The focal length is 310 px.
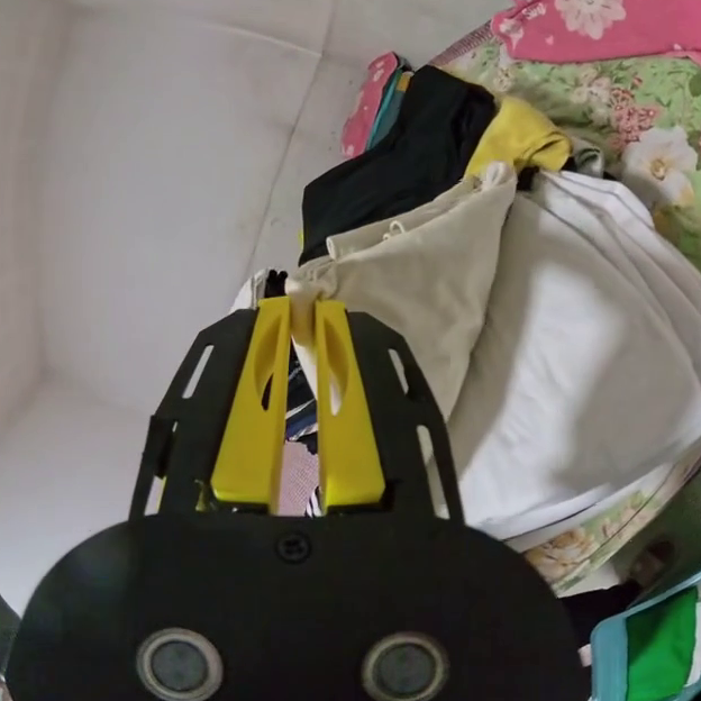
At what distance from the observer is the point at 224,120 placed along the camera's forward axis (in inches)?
49.84

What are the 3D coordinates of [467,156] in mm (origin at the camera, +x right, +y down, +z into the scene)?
(114, -171, 244)

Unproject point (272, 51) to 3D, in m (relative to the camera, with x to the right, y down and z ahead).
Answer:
(-0.356, -1.523, 1.108)

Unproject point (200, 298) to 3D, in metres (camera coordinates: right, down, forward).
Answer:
(-0.906, -0.300, 1.746)

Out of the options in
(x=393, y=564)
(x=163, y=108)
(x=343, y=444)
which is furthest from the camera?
(x=163, y=108)

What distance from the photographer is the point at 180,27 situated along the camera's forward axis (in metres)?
0.912

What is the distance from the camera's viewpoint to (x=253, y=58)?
1.114m

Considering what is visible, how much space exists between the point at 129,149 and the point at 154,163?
0.606 ft

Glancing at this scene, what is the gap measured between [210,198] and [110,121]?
0.792 metres

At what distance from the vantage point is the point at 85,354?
1.868m

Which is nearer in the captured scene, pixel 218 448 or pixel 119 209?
pixel 218 448

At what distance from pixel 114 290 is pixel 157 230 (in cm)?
54.5

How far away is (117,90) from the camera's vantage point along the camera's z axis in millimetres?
1013

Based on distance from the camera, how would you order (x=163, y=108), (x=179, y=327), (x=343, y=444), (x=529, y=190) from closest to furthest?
(x=343, y=444) → (x=529, y=190) → (x=163, y=108) → (x=179, y=327)

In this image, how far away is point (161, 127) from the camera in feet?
3.951

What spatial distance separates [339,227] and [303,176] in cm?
138.9

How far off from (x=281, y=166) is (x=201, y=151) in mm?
454

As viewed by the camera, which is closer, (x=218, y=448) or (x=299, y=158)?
(x=218, y=448)

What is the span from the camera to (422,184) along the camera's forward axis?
294 millimetres

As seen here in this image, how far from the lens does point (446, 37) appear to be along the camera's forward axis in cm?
70.8

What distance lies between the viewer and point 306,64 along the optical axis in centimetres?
118.2

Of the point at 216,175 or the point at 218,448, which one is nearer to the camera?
the point at 218,448

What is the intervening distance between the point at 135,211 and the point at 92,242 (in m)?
0.390
